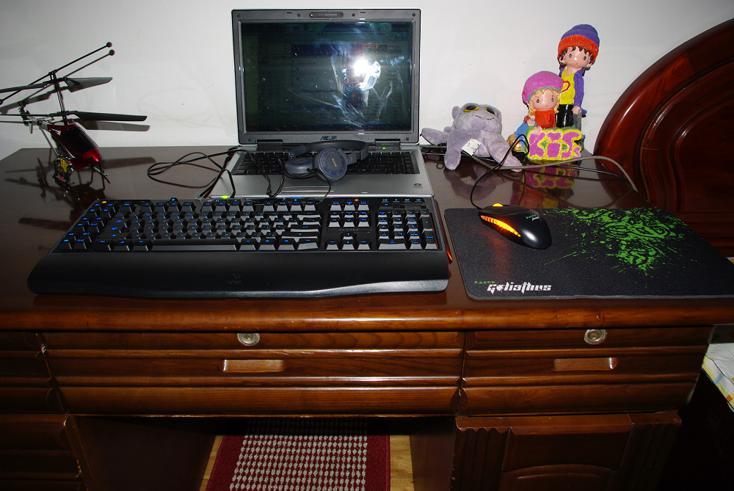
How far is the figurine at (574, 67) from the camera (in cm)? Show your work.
Endpoints: (581, 23), (570, 126)
True span ~ 19.3 cm
Span in pixels = sqrt((581 - 570)**2 + (126 - 23)**2) = 104 px
Focal length ~ 550 px
Depth = focal length * true span / span in pixels = 550 * 19.3 / 104 = 102.1 cm
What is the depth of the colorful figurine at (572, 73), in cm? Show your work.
Endpoints: (580, 24), (570, 126)
True span ~ 19.3 cm
Span in pixels = sqrt((580 - 570)**2 + (126 - 24)**2) = 102 px
Depth = focal length * true span / span in pixels = 550 * 19.3 / 102 = 104.1 cm
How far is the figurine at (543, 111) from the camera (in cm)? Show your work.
Endpoints: (544, 71), (544, 162)
True span ~ 17.5 cm
Span in pixels = 162 - 71 = 91 px
Depth = focal length * true span / span in pixels = 550 * 17.5 / 91 = 105.8 cm
